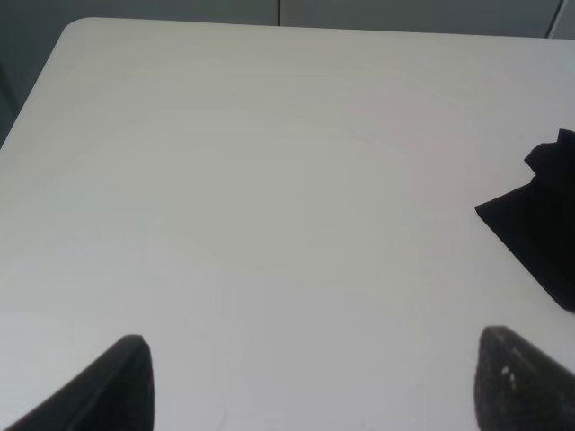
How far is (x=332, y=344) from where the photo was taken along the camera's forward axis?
1.224ft

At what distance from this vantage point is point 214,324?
37.9 centimetres

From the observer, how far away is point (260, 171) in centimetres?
48.7

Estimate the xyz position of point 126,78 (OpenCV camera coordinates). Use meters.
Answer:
(-0.163, -0.136, 0.559)

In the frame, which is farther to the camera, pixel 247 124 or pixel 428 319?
pixel 247 124

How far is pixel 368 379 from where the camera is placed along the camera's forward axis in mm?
358

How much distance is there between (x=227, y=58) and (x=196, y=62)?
0.034 meters

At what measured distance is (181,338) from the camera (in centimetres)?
37.0

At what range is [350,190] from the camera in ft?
1.580

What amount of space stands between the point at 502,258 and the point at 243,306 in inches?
8.36

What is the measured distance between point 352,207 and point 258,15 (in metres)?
0.393

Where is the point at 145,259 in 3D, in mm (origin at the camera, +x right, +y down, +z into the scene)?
(-107, 35, 415)

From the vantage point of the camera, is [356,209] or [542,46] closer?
[356,209]

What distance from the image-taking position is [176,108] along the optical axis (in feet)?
1.752

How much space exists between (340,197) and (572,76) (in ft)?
1.094

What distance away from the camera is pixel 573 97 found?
589mm

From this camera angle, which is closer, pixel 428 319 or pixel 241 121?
pixel 428 319

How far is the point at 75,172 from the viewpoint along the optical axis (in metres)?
0.469

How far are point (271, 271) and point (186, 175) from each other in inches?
4.92

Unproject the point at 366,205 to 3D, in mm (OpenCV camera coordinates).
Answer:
(69, -6, 469)

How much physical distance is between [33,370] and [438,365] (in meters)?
0.266
